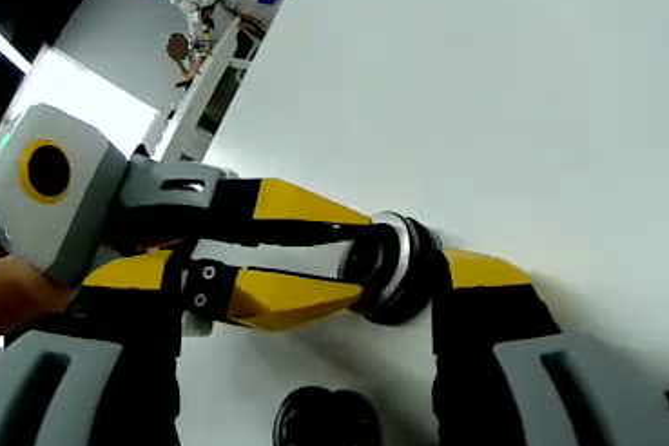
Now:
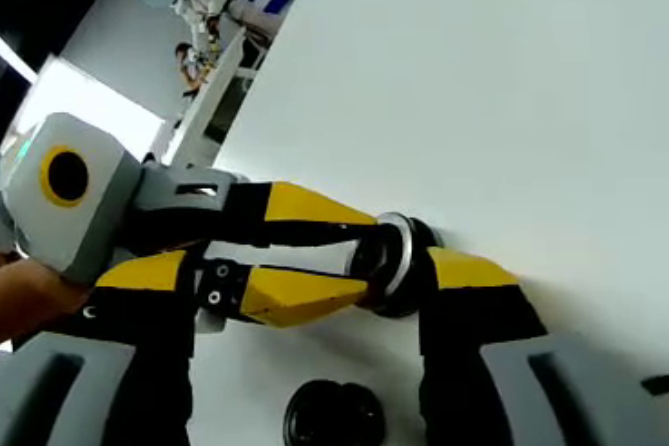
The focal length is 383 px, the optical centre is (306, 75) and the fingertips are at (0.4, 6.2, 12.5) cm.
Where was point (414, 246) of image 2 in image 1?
[412, 247]
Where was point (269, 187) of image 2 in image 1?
[258, 184]
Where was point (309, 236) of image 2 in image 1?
[300, 236]
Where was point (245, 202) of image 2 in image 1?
[233, 199]
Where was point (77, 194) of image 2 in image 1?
[58, 190]
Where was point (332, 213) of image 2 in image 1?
[325, 211]
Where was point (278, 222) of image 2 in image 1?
[267, 220]
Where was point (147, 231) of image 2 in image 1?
[132, 228]
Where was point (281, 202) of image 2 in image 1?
[271, 199]
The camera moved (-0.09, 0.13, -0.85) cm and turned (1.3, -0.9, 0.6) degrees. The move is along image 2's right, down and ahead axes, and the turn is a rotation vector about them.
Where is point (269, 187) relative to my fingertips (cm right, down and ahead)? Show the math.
Match in image 1: (258, 184)
Lens distortion: small
With the camera's turn undone = (258, 184) rotated by (-1.3, 0.9, -0.6) degrees = (265, 194)
Parallax in y = 194 − 187 = 7 px, too small to triangulate
Depth by eye ≈ 16.4 cm
Right of the camera = (x − centre x) × depth ÷ focal length = (269 − 306) × 16.4 ÷ 383 = -1.6 cm
Down from the camera = (y − centre y) × depth ÷ focal length = (187 − 75) × 16.4 ÷ 383 = 4.8 cm
Offset = (right, down, depth) − fingertips = (-1.6, 4.8, 16.4) − (0.4, 6.2, 12.5) = (-2.0, -1.4, 3.9) cm
Would closing now pinch that exact spot? no
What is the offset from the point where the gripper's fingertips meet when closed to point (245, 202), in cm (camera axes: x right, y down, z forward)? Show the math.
Match in image 1: (233, 199)
Lens distortion: small
With the camera's turn undone = (233, 199) rotated by (-1.3, 0.9, -0.6) degrees = (240, 209)
Parallax in y = 209 − 202 = 7 px, too small to triangulate
Depth by eye ≈ 16.1 cm
Right of the camera ≈ -2.7 cm
Down from the camera ≈ 5.6 cm
Offset = (right, down, depth) − fingertips = (-2.7, 5.6, 16.1) − (0.4, 6.2, 12.5) = (-3.1, -0.6, 3.6) cm
Would closing now pinch that exact spot? no
